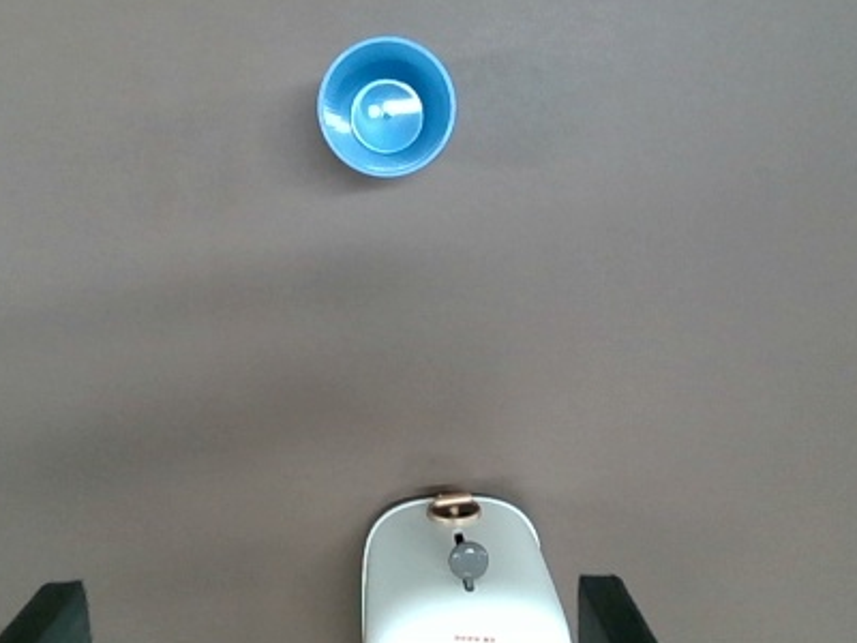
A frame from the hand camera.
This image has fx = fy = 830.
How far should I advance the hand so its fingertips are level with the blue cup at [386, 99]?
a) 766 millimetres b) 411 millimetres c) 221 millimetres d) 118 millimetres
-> b) 411 millimetres
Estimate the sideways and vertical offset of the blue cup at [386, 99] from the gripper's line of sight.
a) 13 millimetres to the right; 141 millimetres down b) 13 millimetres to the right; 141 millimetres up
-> b) 13 millimetres to the right; 141 millimetres up
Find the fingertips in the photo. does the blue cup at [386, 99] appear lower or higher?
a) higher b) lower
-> a) higher
